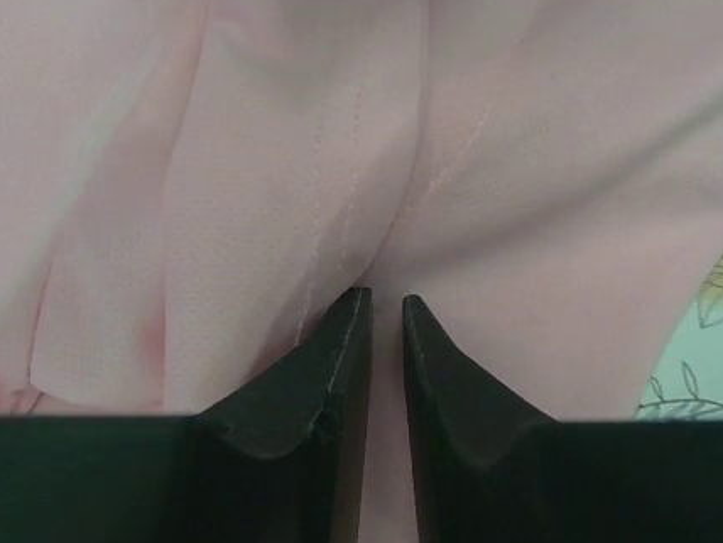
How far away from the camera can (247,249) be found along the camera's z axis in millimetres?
135

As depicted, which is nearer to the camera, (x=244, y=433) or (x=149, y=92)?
(x=244, y=433)

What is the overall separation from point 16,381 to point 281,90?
3.45 inches

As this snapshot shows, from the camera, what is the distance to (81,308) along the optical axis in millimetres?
146

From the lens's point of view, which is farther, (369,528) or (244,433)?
(369,528)

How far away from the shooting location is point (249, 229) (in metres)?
0.14

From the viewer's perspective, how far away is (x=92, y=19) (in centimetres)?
14.8

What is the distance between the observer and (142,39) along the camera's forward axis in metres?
0.14

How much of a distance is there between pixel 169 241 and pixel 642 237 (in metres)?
0.10

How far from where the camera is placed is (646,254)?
0.490ft

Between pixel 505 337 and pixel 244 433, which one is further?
pixel 505 337

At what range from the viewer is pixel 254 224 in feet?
0.44

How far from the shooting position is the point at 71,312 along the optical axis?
146 millimetres

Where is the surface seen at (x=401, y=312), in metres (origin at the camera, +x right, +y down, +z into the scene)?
(0.009, 0.009, 0.148)

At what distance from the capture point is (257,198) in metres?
0.14

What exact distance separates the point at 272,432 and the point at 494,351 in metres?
0.08

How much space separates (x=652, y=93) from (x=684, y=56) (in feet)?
0.04

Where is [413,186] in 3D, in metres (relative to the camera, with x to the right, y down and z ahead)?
(0.011, -0.018, 0.144)

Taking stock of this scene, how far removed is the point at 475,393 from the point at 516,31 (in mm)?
91

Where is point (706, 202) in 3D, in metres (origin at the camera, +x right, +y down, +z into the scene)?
(0.080, -0.016, 0.148)

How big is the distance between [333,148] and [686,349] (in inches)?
3.76
